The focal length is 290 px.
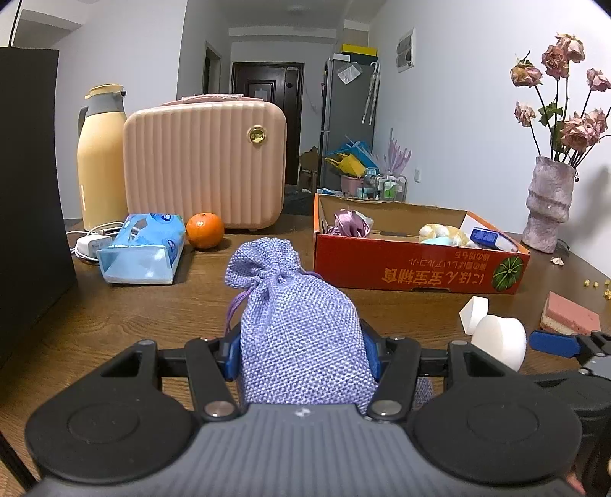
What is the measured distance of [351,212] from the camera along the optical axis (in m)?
0.418

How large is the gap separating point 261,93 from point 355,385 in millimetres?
4892

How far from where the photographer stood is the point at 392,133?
2313 millimetres

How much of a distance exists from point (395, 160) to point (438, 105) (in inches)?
31.93

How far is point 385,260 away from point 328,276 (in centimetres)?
7.2

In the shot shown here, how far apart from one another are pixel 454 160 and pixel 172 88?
241.5cm

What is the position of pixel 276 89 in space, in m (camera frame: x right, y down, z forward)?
(-0.452, -2.706, 4.105)

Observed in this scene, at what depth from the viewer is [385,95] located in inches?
95.64

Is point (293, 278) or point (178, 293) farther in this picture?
point (178, 293)

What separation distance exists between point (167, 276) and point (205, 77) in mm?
3683

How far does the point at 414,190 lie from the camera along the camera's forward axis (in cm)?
191.2

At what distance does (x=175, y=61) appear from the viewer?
6.574ft

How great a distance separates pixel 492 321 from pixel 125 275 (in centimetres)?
41.4

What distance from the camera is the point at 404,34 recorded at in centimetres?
177.4

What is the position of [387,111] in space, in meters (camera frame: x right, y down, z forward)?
(0.797, -1.378, 2.415)

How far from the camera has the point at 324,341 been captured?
0.109 metres

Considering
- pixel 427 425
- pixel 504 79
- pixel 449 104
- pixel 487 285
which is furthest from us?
pixel 449 104

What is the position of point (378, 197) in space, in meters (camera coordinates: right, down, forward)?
(0.557, -0.431, 2.068)

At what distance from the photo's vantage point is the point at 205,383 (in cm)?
7.2

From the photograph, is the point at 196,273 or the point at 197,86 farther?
the point at 197,86

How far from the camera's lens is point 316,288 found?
13.0 centimetres

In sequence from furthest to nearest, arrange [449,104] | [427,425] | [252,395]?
[449,104]
[252,395]
[427,425]

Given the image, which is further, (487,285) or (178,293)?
(487,285)
